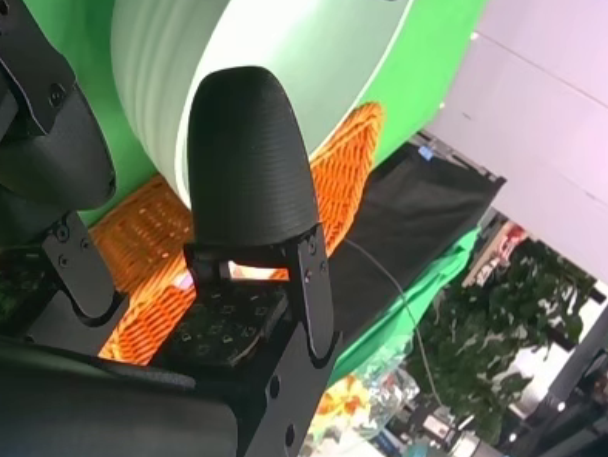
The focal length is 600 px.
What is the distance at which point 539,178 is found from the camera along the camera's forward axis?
2602mm

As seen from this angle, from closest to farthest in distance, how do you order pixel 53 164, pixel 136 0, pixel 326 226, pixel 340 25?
pixel 53 164, pixel 136 0, pixel 340 25, pixel 326 226

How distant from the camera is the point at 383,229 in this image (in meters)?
1.25

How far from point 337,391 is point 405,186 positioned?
0.45m

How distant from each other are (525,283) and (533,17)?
2183mm

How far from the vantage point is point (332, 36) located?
41.7 centimetres

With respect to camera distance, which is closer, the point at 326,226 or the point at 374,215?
the point at 326,226

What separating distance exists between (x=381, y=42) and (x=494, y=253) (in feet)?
9.49

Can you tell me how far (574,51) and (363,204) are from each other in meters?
1.43

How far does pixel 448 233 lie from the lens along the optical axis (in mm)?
1239

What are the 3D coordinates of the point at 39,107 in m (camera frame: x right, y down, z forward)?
(-0.036, -0.017, 0.080)

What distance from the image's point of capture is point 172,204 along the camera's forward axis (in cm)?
41.6

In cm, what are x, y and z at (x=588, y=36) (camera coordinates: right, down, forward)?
(98.4, -66.5, 222.5)

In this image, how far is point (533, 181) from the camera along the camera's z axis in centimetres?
262.6

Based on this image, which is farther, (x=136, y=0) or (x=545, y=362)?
(x=545, y=362)

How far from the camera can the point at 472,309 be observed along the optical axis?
4.10 m

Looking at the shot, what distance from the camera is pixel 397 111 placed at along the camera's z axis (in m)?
0.77

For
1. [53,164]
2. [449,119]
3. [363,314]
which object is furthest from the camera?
[449,119]

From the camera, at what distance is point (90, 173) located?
0.308 ft

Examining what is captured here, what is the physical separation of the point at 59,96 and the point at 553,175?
268.7cm

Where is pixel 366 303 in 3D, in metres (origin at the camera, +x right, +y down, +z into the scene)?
(0.119, 0.146, 1.176)

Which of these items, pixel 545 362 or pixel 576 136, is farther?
pixel 545 362

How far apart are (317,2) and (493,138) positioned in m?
2.38
